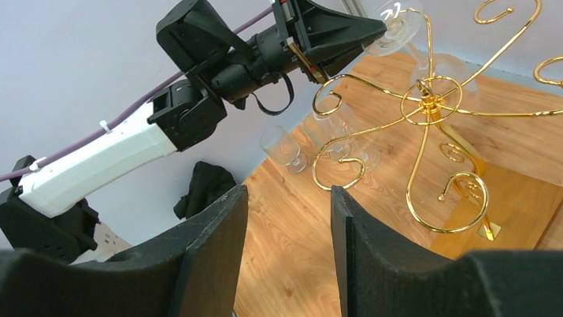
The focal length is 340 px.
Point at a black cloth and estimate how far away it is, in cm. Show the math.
Location: (212, 181)
Edges: (174, 205), (223, 168)
Span in the image = sqrt((223 - 174)^2 + (205 - 168)^2) = 61 px
Physical span ≈ 15.5 cm
Depth = focal length * physical span / span in the image = 340 * 15.5 / 61 = 86.4 cm
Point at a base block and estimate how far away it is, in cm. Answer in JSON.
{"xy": [526, 198], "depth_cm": 49.9}
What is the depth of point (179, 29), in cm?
35.4
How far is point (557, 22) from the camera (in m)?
0.521
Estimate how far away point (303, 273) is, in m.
0.653
